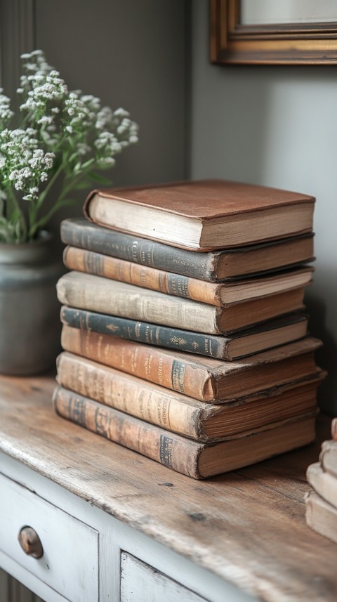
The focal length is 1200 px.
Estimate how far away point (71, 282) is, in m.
1.20
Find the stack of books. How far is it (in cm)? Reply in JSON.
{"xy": [190, 323], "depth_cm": 109.2}
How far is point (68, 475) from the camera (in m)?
1.08
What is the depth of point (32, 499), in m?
1.14
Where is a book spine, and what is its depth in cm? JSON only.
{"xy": [146, 332], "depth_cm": 113.0}
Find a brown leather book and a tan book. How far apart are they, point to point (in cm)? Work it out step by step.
Brown leather book: pixel (179, 445), depth ~ 108.5 cm
Tan book: pixel (183, 405), depth ~ 108.0 cm
Gap across the image ~ 3.7 cm
Depth gap = 108.5 - 108.0 = 0.5 cm
Distance = sqrt(gap across the image**2 + depth gap**2) = sqrt(3.7**2 + 0.5**2) = 3.7 cm
